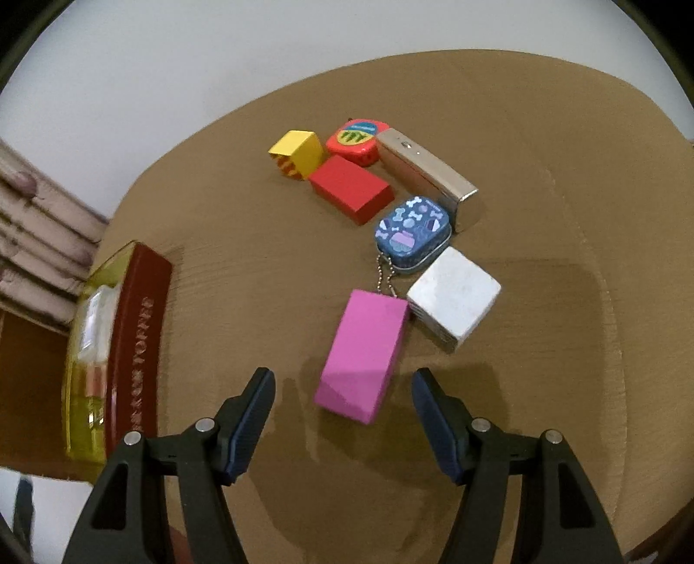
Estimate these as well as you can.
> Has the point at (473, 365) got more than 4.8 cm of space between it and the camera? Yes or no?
yes
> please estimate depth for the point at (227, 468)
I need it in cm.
6.1 cm
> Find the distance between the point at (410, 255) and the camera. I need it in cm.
12.9 cm
